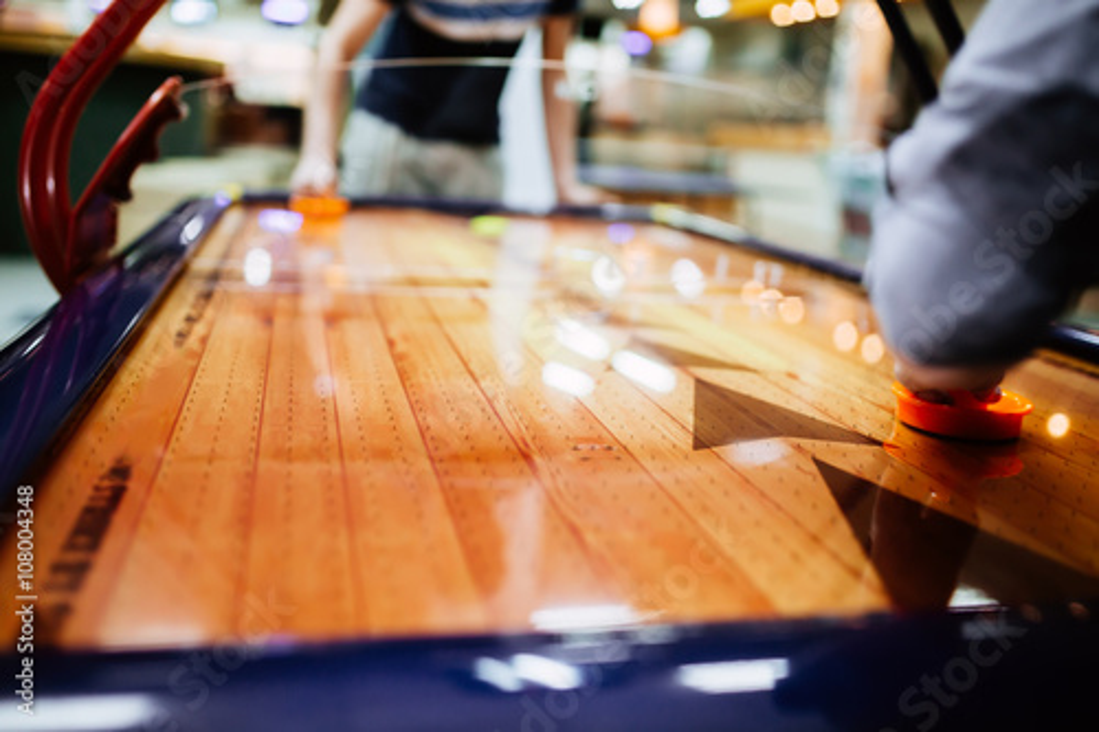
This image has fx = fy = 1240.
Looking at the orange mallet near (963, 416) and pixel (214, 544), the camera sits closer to pixel (214, 544).
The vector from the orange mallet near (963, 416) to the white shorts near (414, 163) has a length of 1.620 meters.
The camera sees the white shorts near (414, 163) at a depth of 2.432 meters.
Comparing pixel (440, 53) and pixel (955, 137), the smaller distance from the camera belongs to pixel (955, 137).
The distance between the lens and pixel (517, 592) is 0.730 meters.
